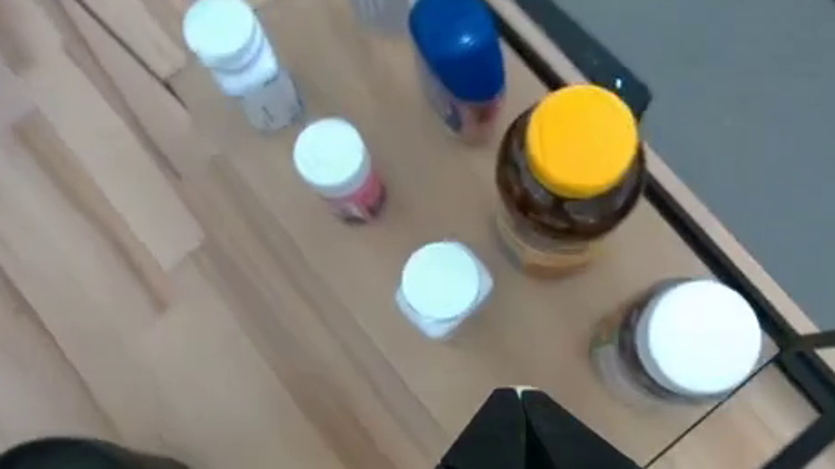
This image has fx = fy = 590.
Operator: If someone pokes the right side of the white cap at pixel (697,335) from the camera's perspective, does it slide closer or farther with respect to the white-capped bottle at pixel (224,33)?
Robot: Closer.
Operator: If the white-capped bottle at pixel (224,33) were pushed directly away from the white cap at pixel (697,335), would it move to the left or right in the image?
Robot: Left.
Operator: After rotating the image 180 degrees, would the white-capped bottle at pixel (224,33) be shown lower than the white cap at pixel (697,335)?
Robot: Yes.
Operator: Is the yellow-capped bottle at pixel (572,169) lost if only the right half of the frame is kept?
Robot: No.
